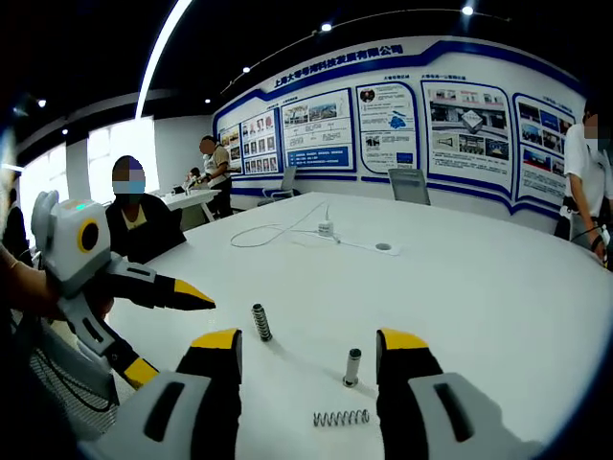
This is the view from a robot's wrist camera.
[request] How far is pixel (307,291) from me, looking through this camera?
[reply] It's about 0.34 meters away.
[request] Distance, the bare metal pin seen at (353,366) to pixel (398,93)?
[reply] About 2.34 meters apart.
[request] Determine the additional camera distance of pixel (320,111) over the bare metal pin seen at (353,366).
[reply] About 2.09 meters further away.
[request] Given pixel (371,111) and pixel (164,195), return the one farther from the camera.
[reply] I'd go with pixel (164,195).
